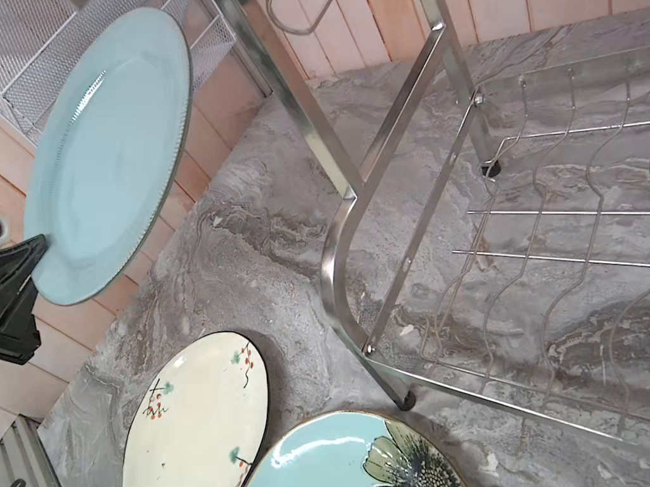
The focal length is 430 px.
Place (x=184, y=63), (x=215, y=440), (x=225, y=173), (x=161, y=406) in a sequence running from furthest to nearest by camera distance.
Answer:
(x=225, y=173) → (x=161, y=406) → (x=215, y=440) → (x=184, y=63)

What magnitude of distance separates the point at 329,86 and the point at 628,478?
631 millimetres

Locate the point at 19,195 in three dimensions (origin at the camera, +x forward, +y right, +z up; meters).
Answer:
(0.613, -0.475, 0.069)

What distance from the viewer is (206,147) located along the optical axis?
0.802m

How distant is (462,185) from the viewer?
1.492 ft

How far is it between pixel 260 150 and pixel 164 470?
19.59 inches

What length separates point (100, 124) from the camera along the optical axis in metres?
0.340

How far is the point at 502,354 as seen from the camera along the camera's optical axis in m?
0.332

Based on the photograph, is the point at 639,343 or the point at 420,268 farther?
the point at 420,268

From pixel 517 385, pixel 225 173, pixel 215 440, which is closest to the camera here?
pixel 517 385

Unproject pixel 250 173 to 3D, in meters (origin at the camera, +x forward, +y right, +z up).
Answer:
(0.709, -0.129, 0.108)

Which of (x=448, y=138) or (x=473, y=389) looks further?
(x=448, y=138)

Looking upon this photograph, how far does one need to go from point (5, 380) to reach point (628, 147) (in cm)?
85.6

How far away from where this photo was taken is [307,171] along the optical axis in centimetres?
62.6

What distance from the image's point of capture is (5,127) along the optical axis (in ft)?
1.935

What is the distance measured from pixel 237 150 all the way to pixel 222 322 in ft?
1.220

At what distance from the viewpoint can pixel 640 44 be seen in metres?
0.448

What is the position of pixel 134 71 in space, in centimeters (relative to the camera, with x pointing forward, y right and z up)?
(32.7, -15.1, 12.6)

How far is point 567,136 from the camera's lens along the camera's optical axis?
42.5 cm

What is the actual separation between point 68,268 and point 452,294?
316 millimetres

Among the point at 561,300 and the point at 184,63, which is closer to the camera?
the point at 184,63

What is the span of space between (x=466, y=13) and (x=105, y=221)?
52.1cm

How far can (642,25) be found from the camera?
46.2cm
